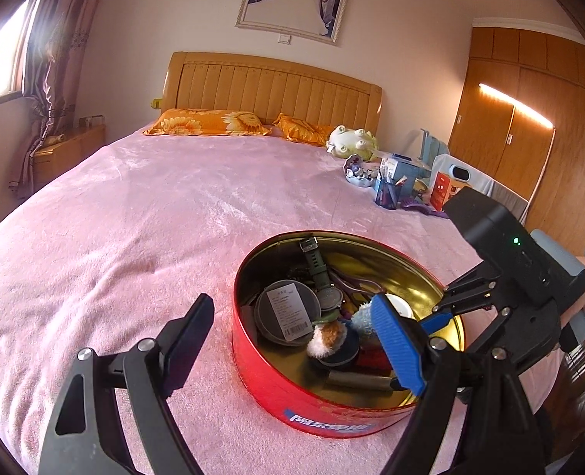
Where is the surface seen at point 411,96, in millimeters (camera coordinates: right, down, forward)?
(1151, -1366, 1778)

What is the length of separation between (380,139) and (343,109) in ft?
1.701

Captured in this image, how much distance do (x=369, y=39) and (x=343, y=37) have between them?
24.5cm

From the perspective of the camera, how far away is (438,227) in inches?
28.36

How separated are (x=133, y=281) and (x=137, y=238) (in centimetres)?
11.8

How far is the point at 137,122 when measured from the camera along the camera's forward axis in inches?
60.53

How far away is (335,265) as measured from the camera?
358 mm

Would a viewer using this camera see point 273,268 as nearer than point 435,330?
No

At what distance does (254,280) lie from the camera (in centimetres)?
28.8

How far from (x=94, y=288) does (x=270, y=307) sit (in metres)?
0.260

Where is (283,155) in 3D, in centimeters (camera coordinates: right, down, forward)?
(-4.1, -36.2, 99.9)

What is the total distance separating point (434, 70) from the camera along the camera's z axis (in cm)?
162.2

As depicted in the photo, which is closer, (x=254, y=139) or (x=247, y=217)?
(x=247, y=217)

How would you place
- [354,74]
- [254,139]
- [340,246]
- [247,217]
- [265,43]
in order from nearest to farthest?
[340,246] < [247,217] < [254,139] < [265,43] < [354,74]

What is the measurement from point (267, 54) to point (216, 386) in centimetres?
202.9

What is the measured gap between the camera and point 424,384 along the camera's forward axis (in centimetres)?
6.0

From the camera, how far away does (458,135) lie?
195.2 centimetres

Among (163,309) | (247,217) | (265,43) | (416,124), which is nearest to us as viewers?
(163,309)

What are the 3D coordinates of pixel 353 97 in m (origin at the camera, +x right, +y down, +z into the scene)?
(0.518, -1.173, 1.689)

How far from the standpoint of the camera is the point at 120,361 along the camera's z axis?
6.2cm

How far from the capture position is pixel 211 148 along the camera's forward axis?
3.150 ft

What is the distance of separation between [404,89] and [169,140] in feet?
6.732

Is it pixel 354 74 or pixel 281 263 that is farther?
pixel 354 74
